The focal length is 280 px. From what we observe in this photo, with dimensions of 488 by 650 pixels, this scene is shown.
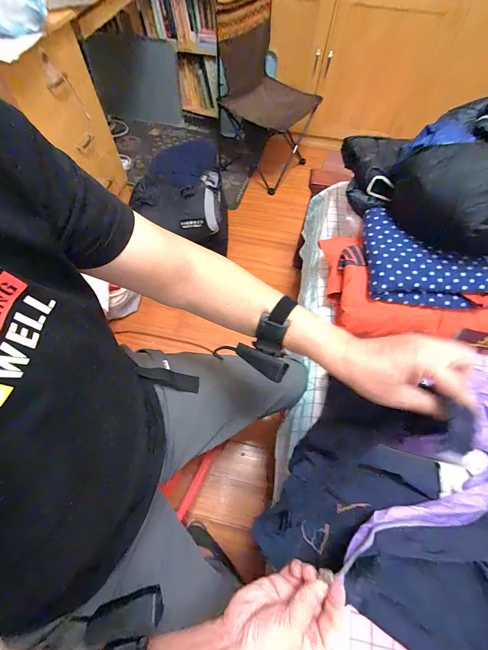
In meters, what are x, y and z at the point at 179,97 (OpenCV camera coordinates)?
(-0.413, -1.458, 1.728)

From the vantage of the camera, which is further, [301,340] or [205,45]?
[205,45]

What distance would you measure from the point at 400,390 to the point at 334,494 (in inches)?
12.95

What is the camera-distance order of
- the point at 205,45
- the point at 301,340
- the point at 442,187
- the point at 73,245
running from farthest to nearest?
1. the point at 205,45
2. the point at 442,187
3. the point at 301,340
4. the point at 73,245

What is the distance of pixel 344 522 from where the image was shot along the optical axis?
1.629 feet

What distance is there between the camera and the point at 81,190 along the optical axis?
0.241 m

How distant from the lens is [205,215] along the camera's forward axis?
3.717 feet

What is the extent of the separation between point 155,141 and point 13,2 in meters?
1.134

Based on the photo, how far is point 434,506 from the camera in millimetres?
491

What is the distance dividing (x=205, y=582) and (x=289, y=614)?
0.242 m

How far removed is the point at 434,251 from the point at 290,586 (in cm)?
61.2

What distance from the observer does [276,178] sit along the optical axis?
163.7 centimetres

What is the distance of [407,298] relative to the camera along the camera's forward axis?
576 millimetres

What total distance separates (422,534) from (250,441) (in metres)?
0.648

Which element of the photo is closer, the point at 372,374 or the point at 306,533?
the point at 372,374

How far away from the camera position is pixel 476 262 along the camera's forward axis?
1.850 ft

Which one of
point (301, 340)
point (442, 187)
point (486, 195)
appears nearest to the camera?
point (301, 340)

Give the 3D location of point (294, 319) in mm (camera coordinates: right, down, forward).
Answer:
(61, -8, 334)

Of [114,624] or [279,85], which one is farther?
[279,85]

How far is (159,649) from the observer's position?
0.284 meters

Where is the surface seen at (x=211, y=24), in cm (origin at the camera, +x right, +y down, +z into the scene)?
(-15.8, -148.1, 132.1)

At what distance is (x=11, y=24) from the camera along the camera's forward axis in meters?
0.741

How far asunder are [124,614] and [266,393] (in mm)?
372
